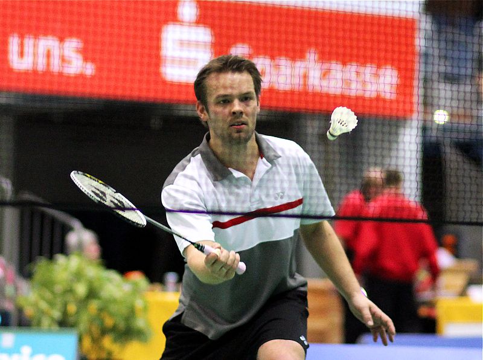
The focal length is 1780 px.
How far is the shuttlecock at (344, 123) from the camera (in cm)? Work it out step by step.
Edges: (336, 107), (336, 138)
Physical size ≈ 12.7 cm
Apparent size = 138 - 107 = 31 px
Depth = focal length * physical size / apparent size = 1780 * 12.7 / 31 = 729.2 cm
